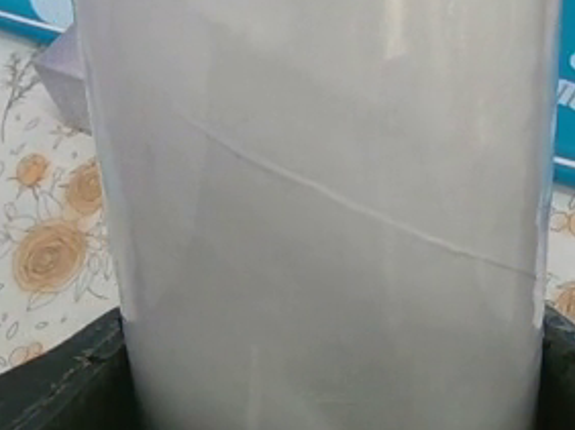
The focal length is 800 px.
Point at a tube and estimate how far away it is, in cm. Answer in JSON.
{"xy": [327, 182], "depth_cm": 8.0}
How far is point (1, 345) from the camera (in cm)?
37.4
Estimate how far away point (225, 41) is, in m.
0.076
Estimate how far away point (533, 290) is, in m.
0.100
